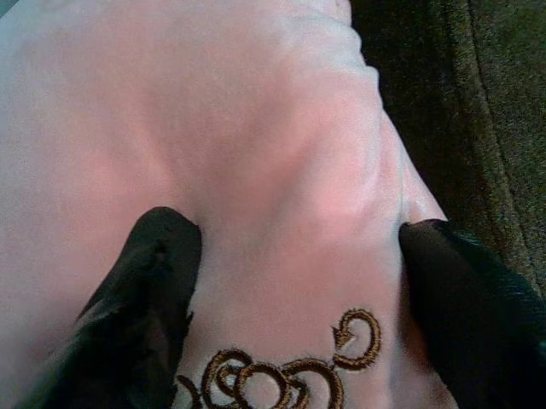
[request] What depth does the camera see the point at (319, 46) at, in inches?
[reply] 3.6 inches
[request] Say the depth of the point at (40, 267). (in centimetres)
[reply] 9.9 centimetres
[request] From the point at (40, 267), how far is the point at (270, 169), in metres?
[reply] 0.071 metres
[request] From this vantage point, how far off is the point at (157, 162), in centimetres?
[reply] 10.6 centimetres
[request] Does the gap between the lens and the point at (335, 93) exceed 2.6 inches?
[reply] yes
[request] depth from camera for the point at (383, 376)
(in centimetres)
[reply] 7.5 centimetres
